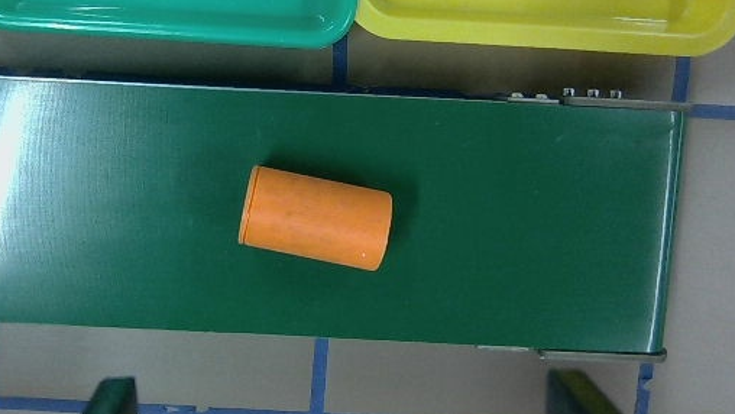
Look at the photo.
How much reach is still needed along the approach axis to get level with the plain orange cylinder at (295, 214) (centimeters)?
21.5 centimetres
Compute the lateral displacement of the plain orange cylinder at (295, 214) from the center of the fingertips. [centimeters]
left: 0.8 centimetres
